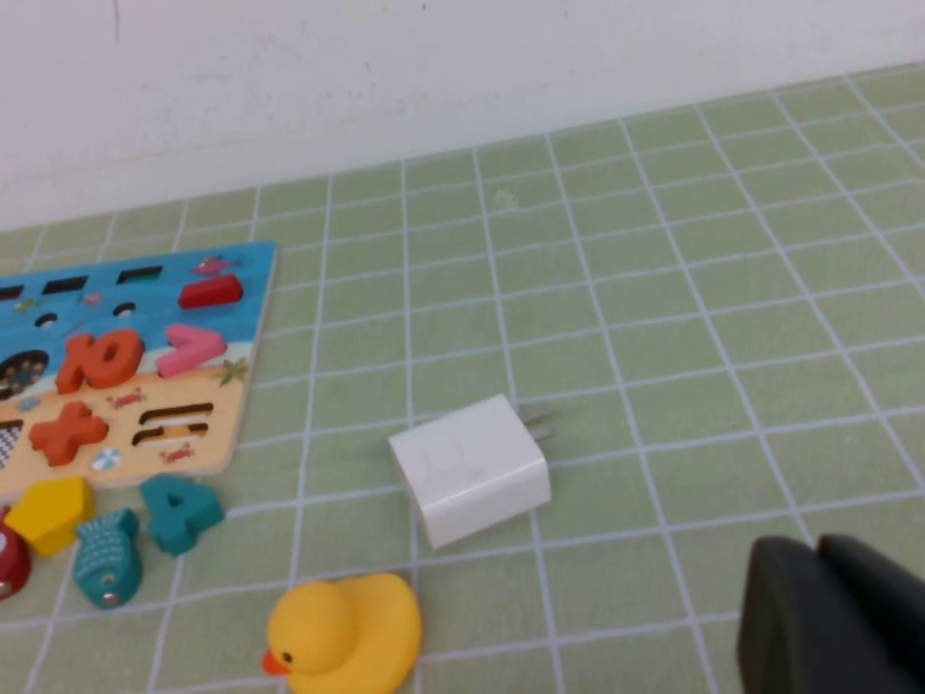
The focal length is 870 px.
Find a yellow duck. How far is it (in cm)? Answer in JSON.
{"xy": [344, 636], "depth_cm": 28.6}
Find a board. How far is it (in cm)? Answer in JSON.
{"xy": [175, 422], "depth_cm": 42.0}
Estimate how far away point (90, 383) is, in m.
0.442
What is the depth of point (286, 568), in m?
0.352
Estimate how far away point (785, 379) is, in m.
0.390
